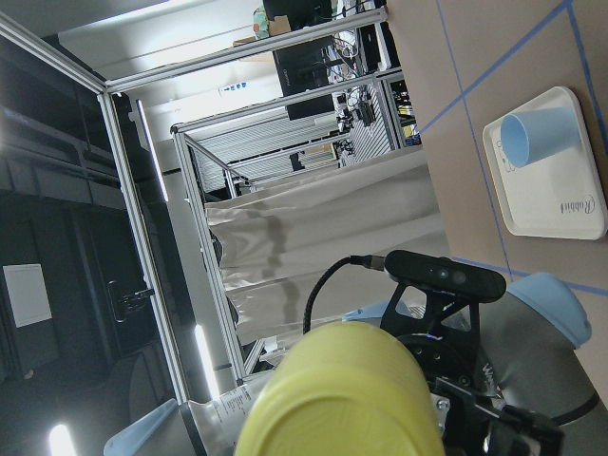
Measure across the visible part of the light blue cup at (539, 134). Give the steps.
Physical size ≈ 6.7 cm
Edges: (535, 111), (544, 158)
Size in the image = √((544 − 535)² + (158 − 111)²) = 48 px
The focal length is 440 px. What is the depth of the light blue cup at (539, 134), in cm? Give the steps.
Depth = focal length × physical size ÷ size in the image = 440 × 6.7 ÷ 48 = 61.4 cm
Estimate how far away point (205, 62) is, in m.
1.378
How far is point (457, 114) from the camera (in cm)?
102.2
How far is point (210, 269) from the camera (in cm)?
195.3
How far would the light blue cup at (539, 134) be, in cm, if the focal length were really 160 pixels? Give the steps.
Depth = focal length × physical size ÷ size in the image = 160 × 6.7 ÷ 48 = 22.3 cm
